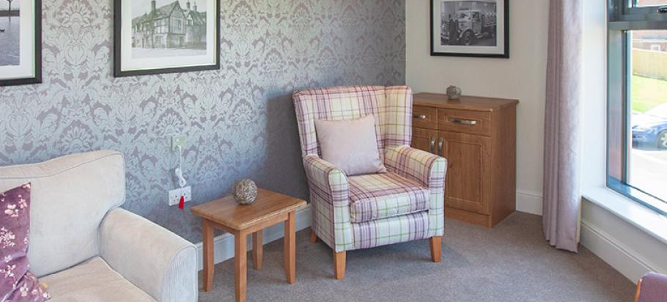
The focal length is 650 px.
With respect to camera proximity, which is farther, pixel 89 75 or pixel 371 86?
pixel 371 86

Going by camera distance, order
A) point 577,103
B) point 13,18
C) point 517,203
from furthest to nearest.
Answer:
point 517,203
point 577,103
point 13,18

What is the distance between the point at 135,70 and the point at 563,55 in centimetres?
246

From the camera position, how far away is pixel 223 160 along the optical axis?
12.4 ft

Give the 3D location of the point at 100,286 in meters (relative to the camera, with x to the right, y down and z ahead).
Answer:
(-0.87, 0.51, 2.40)

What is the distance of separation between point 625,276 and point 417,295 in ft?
3.87

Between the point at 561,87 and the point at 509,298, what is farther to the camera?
the point at 561,87

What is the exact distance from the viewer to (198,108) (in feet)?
11.8

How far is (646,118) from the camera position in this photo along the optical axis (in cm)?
374

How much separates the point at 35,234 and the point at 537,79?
11.4 feet

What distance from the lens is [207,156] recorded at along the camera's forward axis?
12.1ft

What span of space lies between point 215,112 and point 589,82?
2.26 meters

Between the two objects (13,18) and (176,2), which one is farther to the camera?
(176,2)

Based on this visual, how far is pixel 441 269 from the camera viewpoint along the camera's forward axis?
371cm

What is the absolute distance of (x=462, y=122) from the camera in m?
4.46

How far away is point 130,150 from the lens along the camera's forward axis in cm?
329

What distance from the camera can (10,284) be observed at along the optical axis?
2.19 metres

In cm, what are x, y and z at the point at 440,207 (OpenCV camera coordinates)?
(62, 33, 377)

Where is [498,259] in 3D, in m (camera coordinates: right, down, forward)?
(0.97, 0.64, 3.86)

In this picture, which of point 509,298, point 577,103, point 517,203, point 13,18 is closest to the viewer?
point 13,18

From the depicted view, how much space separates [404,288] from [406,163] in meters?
0.85

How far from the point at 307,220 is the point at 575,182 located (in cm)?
173

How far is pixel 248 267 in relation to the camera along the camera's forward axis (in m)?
3.71
